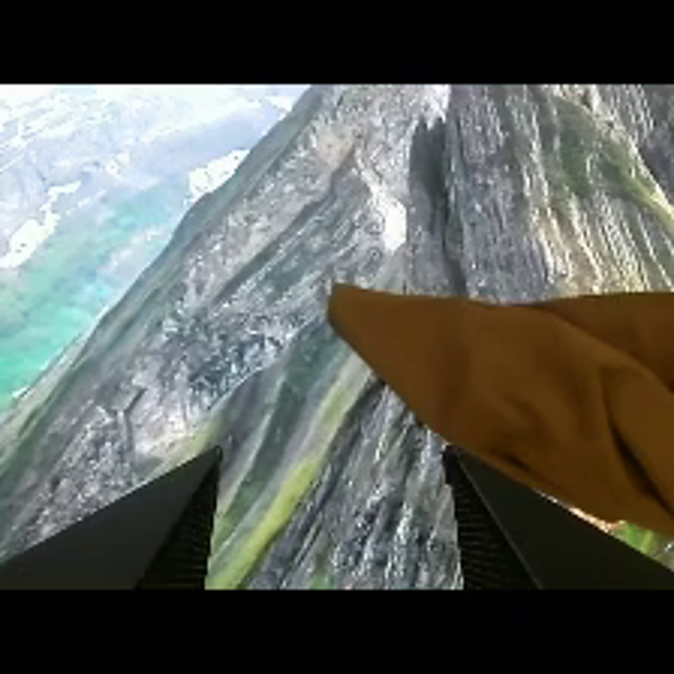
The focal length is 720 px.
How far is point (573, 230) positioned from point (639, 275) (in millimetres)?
51

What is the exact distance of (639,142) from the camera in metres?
0.48

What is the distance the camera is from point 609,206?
47.7 cm

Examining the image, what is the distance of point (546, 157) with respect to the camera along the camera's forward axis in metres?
0.49

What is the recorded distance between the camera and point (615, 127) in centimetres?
49.0

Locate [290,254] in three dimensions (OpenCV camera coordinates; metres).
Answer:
(-0.016, -0.063, 0.477)

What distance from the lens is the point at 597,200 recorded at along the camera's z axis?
0.48 m

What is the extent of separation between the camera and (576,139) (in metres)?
0.49

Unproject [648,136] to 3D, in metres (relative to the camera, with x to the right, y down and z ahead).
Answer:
(0.224, -0.143, 0.485)

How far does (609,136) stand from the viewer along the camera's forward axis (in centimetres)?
48.9

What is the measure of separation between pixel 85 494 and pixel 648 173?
1.345ft

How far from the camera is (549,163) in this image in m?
0.49

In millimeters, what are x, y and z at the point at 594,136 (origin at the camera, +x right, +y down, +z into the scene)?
(190, -144, 491)

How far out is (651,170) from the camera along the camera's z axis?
0.48m
